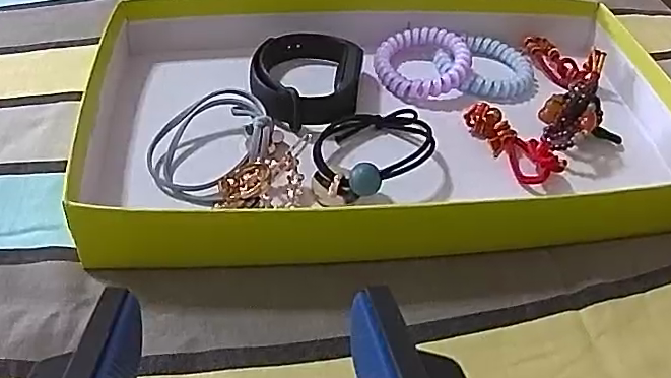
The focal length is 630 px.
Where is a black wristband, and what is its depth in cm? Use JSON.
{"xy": [277, 98], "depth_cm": 27.7}
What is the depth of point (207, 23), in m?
0.326
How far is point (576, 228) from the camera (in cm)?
22.1
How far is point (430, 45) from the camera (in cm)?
32.4
